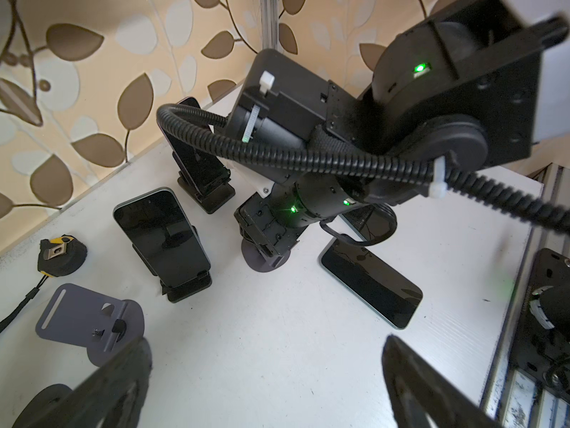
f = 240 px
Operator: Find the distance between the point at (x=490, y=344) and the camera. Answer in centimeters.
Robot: About 34.6cm.
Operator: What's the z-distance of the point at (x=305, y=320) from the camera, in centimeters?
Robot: About 35.6cm.
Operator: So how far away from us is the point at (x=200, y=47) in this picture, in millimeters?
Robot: About 559mm.
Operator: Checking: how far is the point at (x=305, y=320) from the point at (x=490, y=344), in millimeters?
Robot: About 250mm.
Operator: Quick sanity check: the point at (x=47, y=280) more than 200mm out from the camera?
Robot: Yes.
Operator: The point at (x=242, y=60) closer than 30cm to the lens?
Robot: No.
